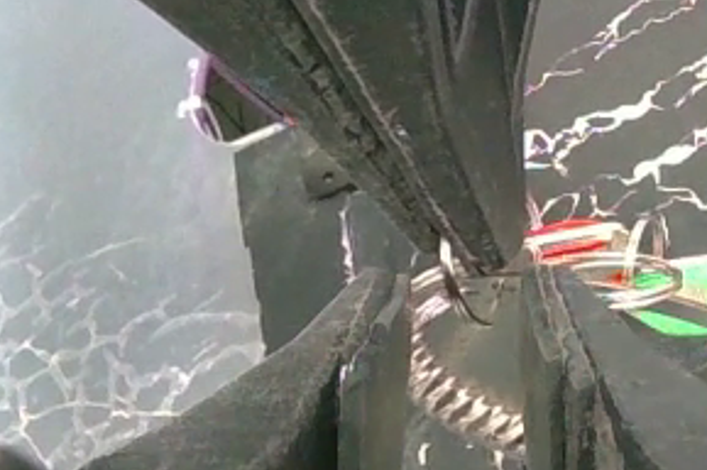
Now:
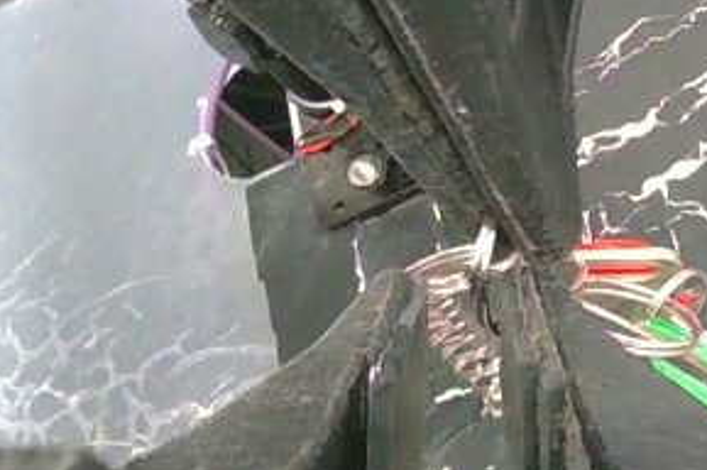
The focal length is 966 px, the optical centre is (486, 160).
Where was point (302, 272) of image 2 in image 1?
[288, 241]
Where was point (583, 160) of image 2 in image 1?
[576, 140]
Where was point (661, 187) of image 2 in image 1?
[653, 171]
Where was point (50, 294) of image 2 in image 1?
[33, 252]
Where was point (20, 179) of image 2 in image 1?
[7, 134]
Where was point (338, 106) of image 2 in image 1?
hidden
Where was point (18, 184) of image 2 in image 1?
[4, 139]
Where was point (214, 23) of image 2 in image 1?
out of view
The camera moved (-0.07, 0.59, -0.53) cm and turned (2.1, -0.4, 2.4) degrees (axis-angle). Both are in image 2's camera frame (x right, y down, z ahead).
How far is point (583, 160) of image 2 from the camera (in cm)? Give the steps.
Same point in image 1: (576, 140)
Lens distortion: small
Corrected for the turn = (576, 140) rotated by (-2.1, 0.4, -2.4) degrees = (583, 172)
Parallax in y = 172 - 160 = 12 px
Pixels from centre = 172 - 160 = 12 px
Depth = (focal length * move down - pixels from centre * move ahead) / parallax = (966 * 0.59 - 12 * (-0.53)) / 12 = (569.94 - (-6.36)) / 12 = 576.3 / 12 = 48.0 cm
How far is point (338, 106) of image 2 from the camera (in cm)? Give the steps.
Same point in image 1: hidden, so can't triangulate
Depth: about 53.5 cm
